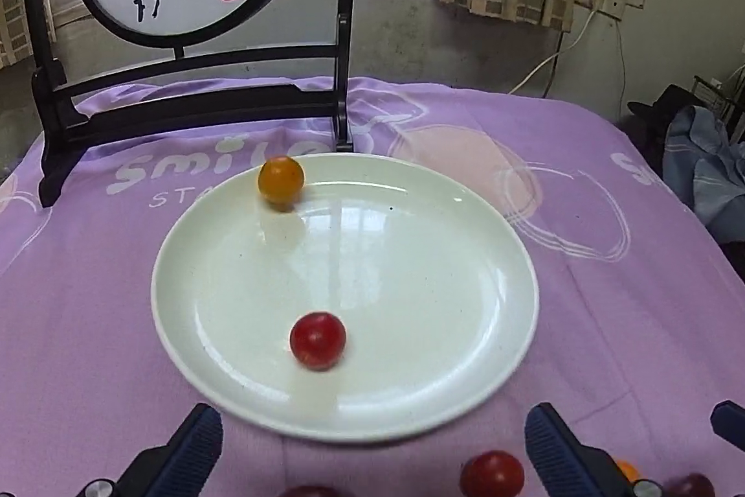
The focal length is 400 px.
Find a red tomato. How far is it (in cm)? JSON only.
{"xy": [318, 339], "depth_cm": 21.4}
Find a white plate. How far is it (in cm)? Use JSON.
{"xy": [483, 264], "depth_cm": 29.3}
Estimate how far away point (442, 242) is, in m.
0.311
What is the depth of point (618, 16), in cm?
79.2
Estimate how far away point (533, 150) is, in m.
0.419
